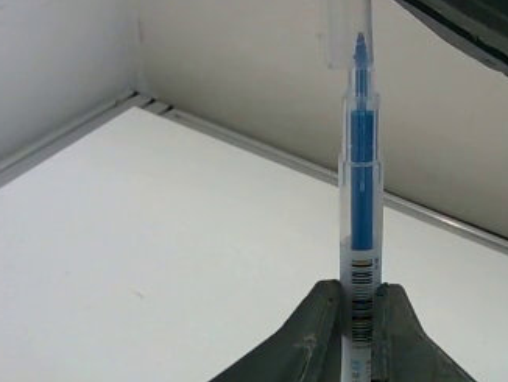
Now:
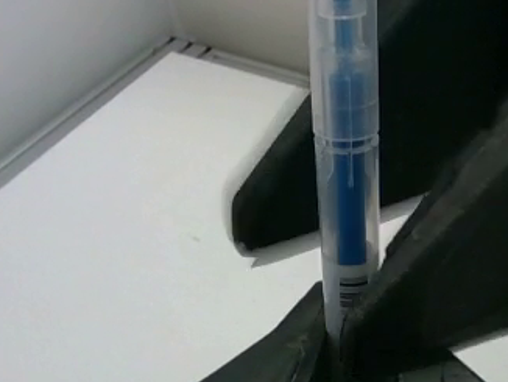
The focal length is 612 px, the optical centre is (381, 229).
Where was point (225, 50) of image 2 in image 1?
[186, 110]
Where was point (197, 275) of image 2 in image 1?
[139, 329]
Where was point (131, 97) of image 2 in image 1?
[89, 145]
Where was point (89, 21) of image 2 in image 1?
[57, 67]
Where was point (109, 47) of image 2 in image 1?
[73, 94]
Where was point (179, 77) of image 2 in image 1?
[140, 131]
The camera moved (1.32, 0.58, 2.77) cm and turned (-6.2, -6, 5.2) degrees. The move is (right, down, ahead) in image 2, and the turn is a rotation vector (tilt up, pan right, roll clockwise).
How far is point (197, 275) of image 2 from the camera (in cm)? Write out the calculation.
In image 1: (139, 329)
Lens distortion: small
Corrected for the turn = (139, 329) rotated by (6.2, 6, -5.2) degrees = (220, 277)
Parallax in x = 220 - 197 = 23 px
Pixels from centre = 220 - 381 = -161 px
Depth = (focal length * move right - pixels from centre * move ahead) / parallax = (612 * 1.32 - (-161) * 2.77) / 23 = (807.84 - (-445.97)) / 23 = 1253.81 / 23 = 54.5 cm
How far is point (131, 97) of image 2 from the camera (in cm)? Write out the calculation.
In image 1: (89, 145)
Lens distortion: small
Corrected for the turn = (89, 145) rotated by (6.2, 6, -5.2) degrees = (151, 105)
Parallax in x = 151 - 131 = 20 px
Pixels from centre = 151 - 381 = -230 px
Depth = (focal length * move right - pixels from centre * move ahead) / parallax = (612 * 1.32 - (-230) * 2.77) / 20 = (807.84 - (-637.1)) / 20 = 1444.94 / 20 = 72.2 cm
